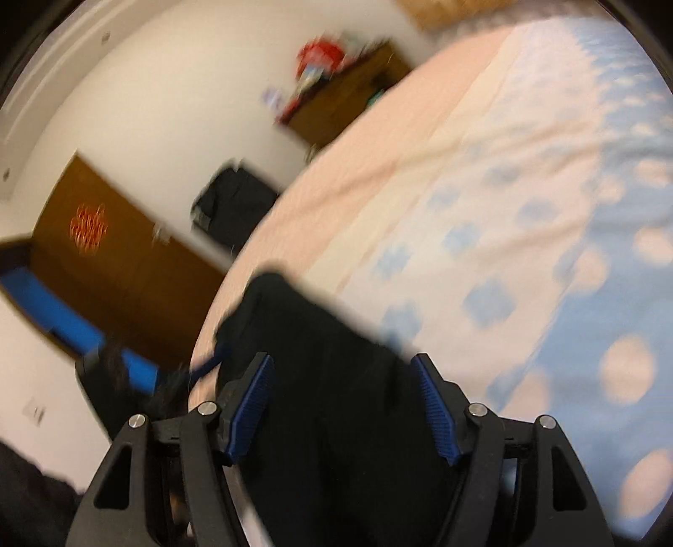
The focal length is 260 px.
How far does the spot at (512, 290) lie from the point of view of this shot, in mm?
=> about 113 mm
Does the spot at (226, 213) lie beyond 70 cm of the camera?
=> yep
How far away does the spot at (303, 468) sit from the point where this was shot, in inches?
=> about 5.3 in
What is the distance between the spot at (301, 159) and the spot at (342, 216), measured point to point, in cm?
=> about 197.8 cm
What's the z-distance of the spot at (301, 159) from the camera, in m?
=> about 1.960 m
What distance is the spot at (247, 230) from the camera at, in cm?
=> about 169.6 cm
